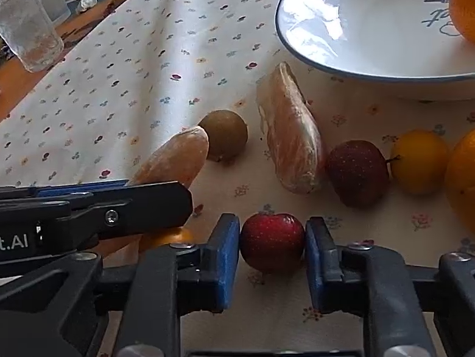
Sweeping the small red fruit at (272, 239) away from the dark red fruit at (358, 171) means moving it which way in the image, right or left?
Left
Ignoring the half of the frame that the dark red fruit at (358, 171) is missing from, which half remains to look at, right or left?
Right
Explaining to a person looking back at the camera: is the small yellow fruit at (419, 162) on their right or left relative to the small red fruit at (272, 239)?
Left
